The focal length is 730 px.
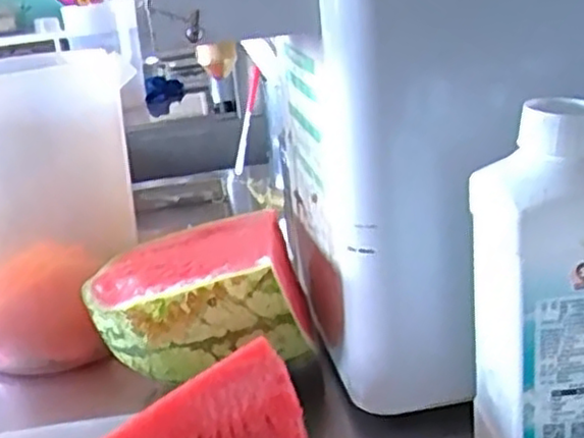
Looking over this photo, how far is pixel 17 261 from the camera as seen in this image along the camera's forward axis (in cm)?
64.0

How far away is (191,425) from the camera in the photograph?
423mm

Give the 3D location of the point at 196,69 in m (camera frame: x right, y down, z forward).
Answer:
(-0.333, -0.519, 2.513)

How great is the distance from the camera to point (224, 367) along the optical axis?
0.436 metres

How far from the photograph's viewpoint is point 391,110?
23.76 inches

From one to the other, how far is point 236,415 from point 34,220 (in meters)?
0.318

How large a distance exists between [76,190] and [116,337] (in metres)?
0.174

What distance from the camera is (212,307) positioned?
0.508m

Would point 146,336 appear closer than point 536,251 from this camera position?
No

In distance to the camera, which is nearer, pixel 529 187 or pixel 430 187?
pixel 529 187

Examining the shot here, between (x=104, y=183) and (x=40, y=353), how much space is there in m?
0.164

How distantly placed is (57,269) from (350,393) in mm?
296

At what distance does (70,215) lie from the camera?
0.663 meters

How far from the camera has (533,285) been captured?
0.386 m

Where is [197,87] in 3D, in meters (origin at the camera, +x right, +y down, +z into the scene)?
(-0.326, -0.453, 2.483)

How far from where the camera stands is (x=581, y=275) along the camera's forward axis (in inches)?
15.11

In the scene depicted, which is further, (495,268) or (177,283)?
(177,283)

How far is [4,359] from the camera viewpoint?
0.650 meters

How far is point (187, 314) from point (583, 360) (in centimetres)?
25.8

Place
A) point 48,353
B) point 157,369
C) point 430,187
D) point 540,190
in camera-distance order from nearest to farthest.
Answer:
point 540,190 < point 430,187 < point 157,369 < point 48,353

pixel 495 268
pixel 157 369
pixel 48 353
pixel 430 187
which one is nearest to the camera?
pixel 495 268

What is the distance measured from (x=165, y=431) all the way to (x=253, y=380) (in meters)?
0.059

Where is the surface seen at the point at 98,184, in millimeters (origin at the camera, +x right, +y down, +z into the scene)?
(-180, -32, 667)
